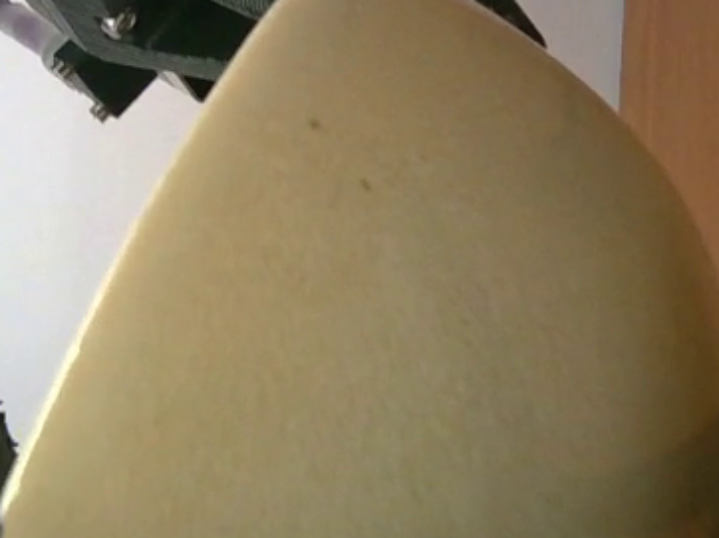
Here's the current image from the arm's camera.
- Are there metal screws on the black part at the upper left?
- Yes, metal screws can be seen on the black part there.
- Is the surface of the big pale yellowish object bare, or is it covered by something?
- Its surface is bare, with only a couple of small dark specks on it.
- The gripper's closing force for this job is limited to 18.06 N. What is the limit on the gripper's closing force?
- 18.06 N
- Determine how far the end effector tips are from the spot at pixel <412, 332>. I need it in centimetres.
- About 3.5 centimetres
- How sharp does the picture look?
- The picture looks rather soft and grainy, with little fine detail.
